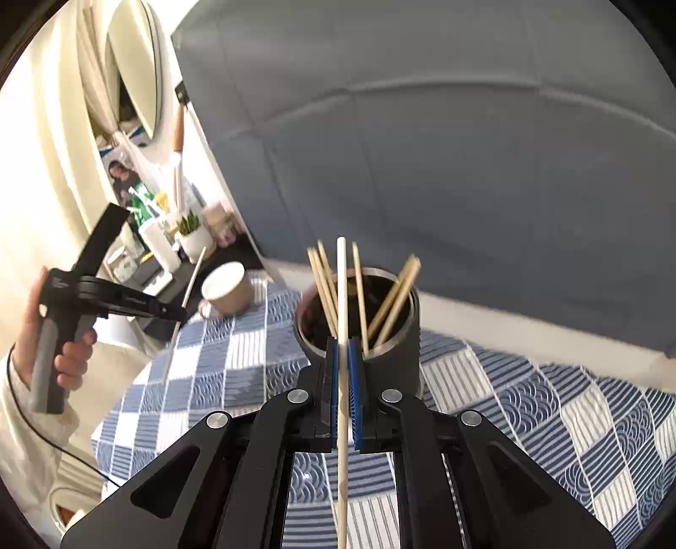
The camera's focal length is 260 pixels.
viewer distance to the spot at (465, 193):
25.3 cm
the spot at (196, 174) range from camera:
57.0 cm
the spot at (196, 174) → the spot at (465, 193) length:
63.0 cm
